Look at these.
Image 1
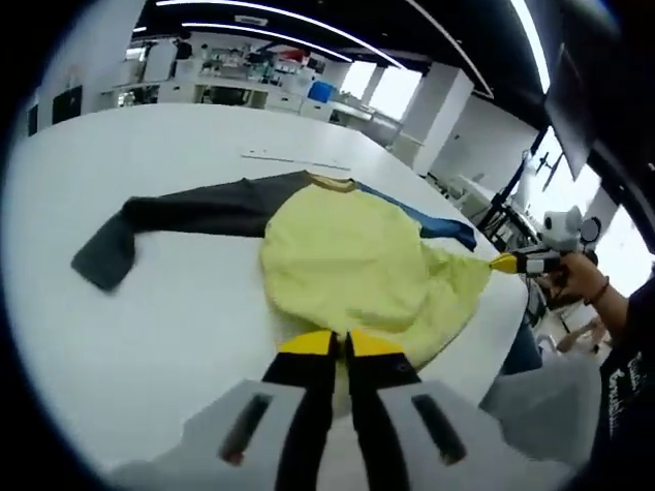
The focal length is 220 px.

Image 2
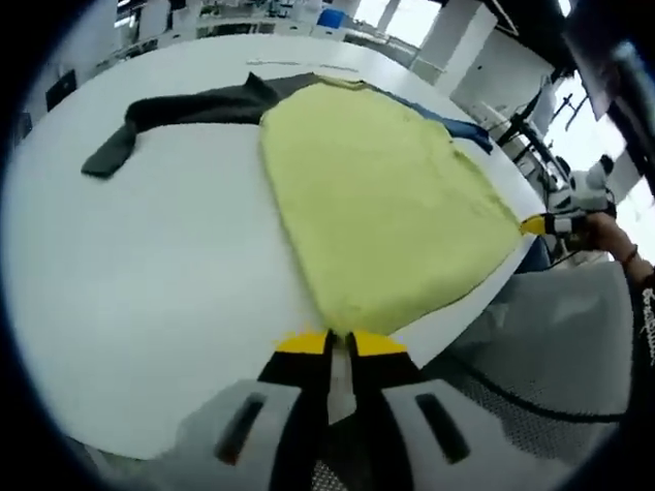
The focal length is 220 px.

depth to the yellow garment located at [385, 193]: 207mm.
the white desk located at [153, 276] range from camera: 120mm.
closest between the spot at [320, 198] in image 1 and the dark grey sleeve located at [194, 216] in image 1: The dark grey sleeve located at [194, 216] in image 1.
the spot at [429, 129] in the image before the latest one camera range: 3476mm.
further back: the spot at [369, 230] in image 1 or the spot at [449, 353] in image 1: The spot at [369, 230] in image 1.
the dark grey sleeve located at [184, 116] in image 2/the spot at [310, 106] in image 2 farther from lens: The spot at [310, 106] in image 2.
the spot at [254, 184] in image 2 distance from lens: 179mm.
